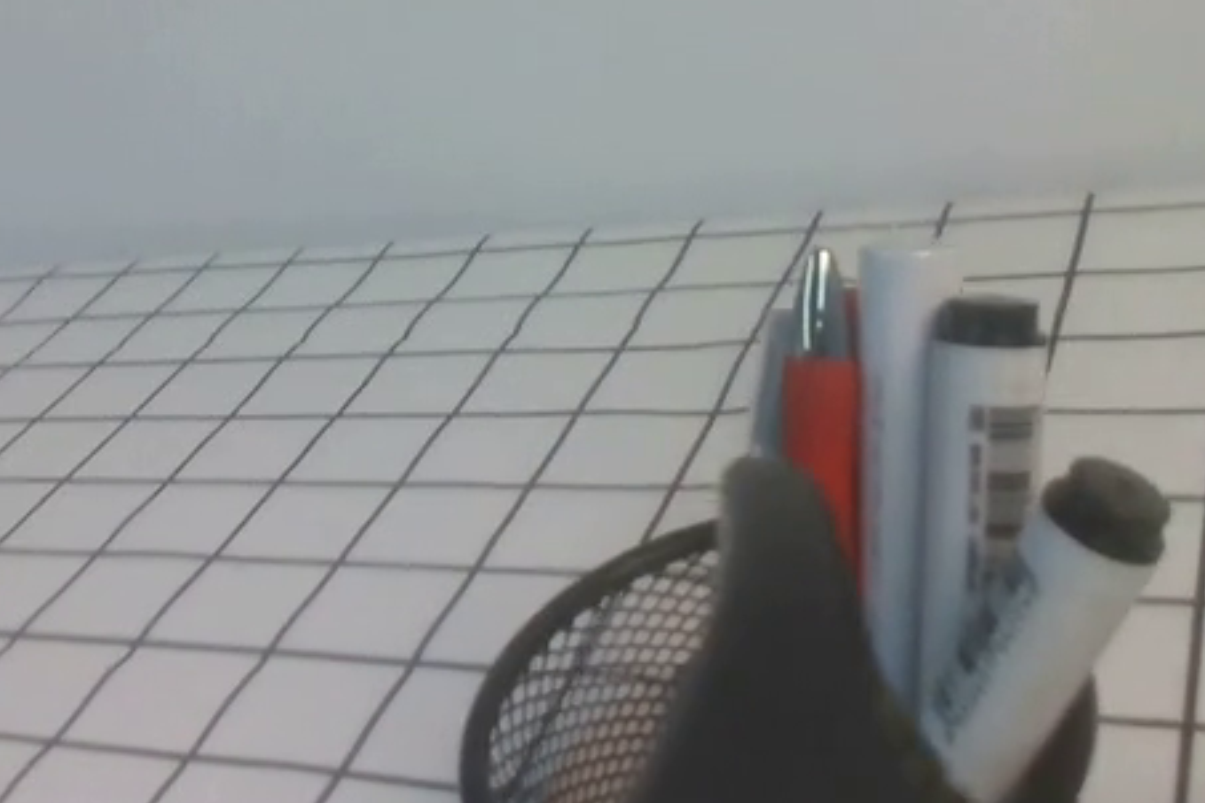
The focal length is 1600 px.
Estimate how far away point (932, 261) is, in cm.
23.2
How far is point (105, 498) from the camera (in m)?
0.601
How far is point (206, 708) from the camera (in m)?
0.458
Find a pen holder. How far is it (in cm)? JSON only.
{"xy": [711, 676], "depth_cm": 8.7}
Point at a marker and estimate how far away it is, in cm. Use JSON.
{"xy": [1078, 570], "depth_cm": 19.7}
